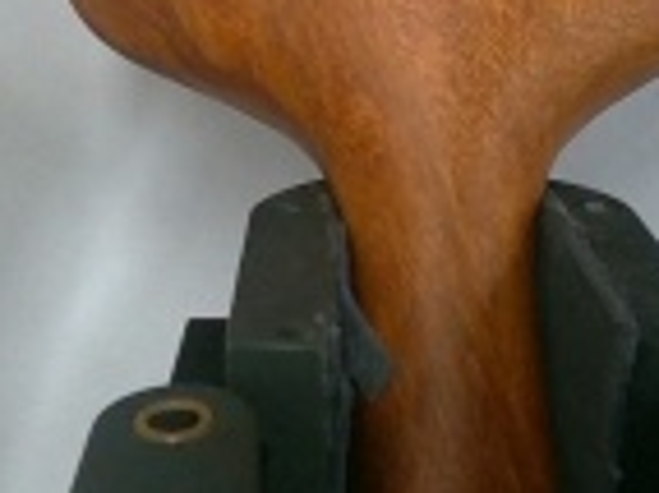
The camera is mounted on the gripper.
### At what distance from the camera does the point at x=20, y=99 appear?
Approx. 13.4 cm.

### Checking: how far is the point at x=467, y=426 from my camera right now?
Approx. 8.2 cm.

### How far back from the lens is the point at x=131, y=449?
Approx. 6.7 cm.

